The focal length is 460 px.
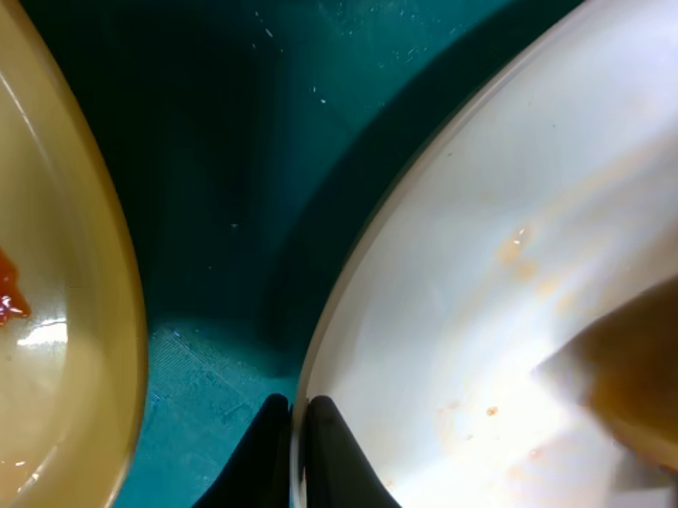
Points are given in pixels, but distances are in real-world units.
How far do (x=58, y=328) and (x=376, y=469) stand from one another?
0.08 metres

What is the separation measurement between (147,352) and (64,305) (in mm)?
19

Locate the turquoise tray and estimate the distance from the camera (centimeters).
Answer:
(240,168), 8.2 centimeters

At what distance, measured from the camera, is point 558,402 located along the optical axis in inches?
4.67

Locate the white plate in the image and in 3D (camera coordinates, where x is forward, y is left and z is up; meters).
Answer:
(523, 282), at (0.099, -0.038, -0.006)

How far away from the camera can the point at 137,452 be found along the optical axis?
0.10 meters

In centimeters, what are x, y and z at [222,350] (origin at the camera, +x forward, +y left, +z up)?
(9.7, 2.5, -2.1)

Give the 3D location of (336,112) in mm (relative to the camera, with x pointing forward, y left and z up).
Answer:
(81, 1, 25)

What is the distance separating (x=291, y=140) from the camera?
0.08 meters

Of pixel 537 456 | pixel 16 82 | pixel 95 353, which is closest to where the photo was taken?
pixel 16 82

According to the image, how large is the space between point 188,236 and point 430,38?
55mm

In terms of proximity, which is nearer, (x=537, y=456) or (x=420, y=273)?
(x=420, y=273)

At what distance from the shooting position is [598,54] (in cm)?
8.5

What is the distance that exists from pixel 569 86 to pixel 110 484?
12.2cm

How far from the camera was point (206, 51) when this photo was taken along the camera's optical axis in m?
0.07

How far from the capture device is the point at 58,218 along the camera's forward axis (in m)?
0.07

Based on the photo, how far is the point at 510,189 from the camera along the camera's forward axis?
0.298ft

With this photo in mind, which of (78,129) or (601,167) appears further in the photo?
(601,167)

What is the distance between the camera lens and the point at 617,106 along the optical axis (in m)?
0.09
